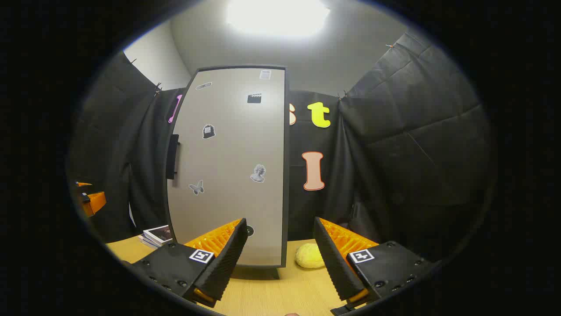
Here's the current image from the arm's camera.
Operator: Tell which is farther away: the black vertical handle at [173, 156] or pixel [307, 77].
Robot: Pixel [307, 77].
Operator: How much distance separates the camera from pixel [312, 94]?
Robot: Approx. 117.2 centimetres.
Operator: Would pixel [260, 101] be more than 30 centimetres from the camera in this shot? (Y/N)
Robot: Y.
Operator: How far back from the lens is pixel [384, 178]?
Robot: Approx. 51.4 centimetres.
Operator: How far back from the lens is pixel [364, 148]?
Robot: Approx. 66.4 centimetres.
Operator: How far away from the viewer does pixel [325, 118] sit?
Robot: Approx. 114.2 centimetres.
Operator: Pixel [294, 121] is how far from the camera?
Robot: Approx. 114.5 centimetres.
